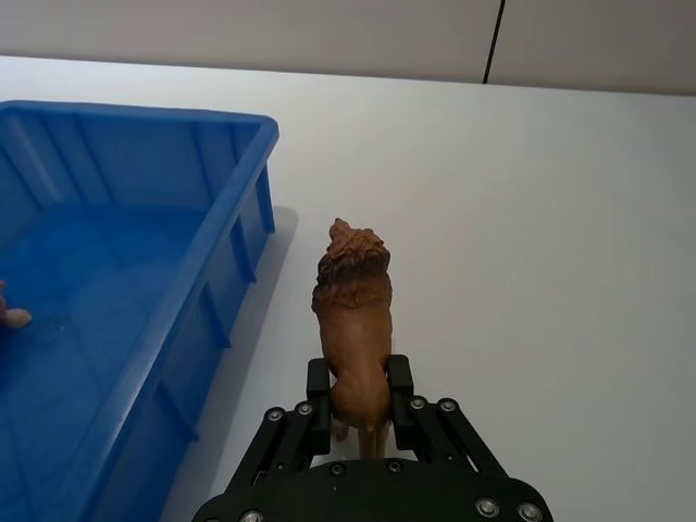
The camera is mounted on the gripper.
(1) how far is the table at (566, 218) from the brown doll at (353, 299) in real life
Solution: Approximately 212mm.
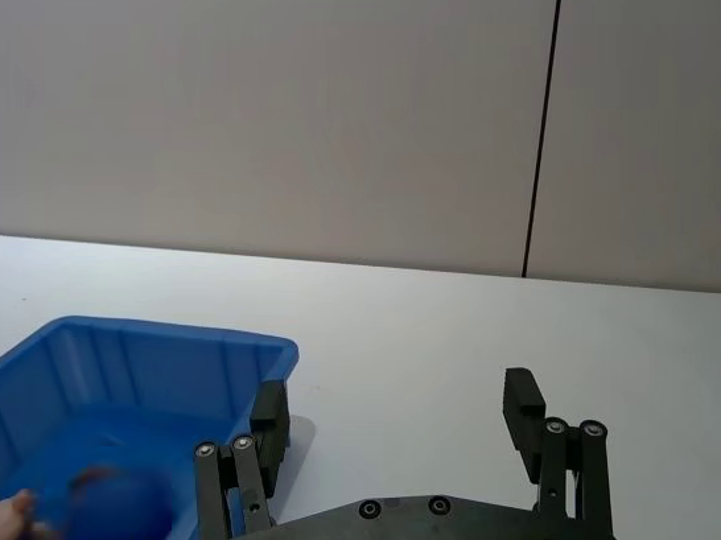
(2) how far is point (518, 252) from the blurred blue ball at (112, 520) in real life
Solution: Approximately 441mm.
